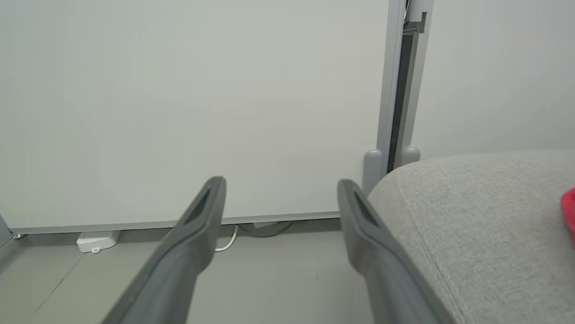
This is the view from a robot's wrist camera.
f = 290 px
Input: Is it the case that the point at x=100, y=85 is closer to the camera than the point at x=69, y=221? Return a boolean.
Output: true
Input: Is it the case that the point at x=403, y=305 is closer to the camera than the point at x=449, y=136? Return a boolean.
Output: true
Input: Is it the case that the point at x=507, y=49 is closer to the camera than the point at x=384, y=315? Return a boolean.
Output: false
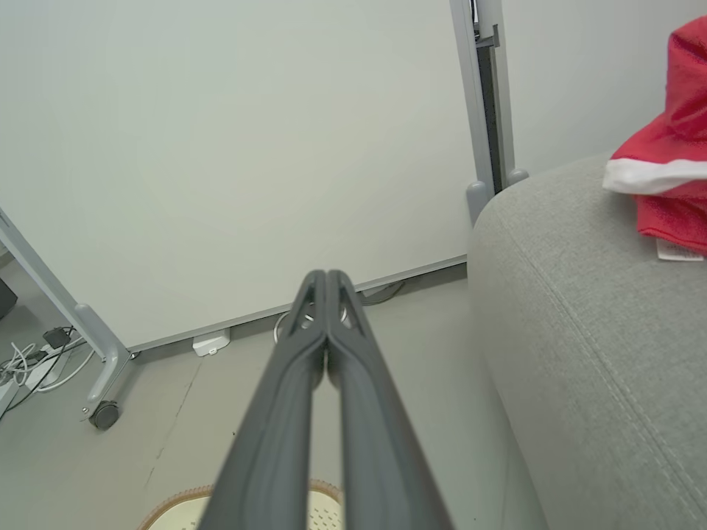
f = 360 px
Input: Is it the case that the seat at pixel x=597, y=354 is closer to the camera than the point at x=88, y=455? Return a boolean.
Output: true
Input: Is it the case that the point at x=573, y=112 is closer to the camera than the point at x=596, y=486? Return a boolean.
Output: false
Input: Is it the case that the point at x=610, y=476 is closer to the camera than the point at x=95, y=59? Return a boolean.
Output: true
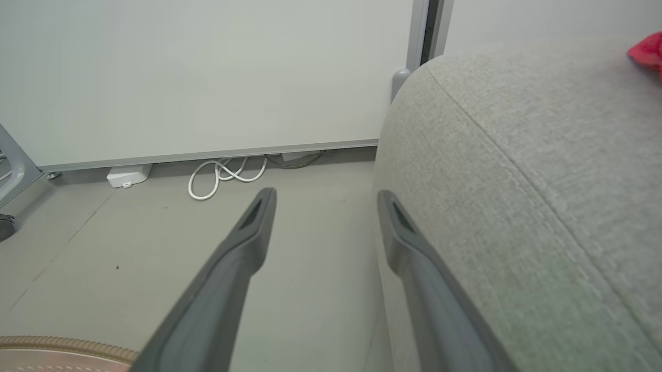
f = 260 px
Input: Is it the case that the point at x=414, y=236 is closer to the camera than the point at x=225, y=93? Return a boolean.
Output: true
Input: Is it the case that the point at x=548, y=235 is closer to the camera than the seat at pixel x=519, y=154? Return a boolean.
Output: true
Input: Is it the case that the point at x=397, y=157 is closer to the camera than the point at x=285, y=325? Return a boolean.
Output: true
